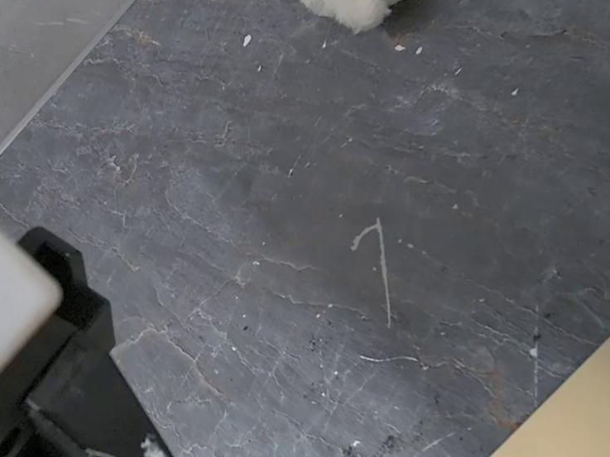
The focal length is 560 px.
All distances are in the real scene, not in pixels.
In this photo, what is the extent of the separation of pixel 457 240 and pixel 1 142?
1.716ft

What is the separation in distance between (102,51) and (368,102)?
0.283m

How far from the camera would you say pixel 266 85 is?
457 millimetres

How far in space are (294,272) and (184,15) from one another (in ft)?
0.908

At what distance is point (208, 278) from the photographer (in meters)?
0.398

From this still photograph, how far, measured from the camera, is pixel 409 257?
0.362m

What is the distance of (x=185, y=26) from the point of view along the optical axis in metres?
0.517

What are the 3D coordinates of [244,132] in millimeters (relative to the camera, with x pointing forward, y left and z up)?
(444, 52, 69)

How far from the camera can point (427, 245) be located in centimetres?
36.2

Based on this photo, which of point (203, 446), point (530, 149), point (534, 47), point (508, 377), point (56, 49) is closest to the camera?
point (508, 377)

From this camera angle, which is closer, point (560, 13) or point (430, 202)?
point (430, 202)

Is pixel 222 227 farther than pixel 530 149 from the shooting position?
Yes

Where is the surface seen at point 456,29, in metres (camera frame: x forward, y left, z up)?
(0.422, -0.098, 0.126)

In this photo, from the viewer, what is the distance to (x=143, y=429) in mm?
115

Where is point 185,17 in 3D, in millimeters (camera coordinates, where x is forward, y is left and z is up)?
(521, 114, 179)

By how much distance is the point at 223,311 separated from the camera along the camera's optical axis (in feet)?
1.257

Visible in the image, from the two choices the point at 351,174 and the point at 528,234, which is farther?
the point at 351,174

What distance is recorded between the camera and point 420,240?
36.4 centimetres

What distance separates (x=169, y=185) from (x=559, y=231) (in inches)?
10.81

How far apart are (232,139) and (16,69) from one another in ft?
1.011

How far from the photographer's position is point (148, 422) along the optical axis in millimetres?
116

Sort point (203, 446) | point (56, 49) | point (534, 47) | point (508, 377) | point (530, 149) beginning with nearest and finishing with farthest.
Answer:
point (508, 377), point (203, 446), point (530, 149), point (534, 47), point (56, 49)
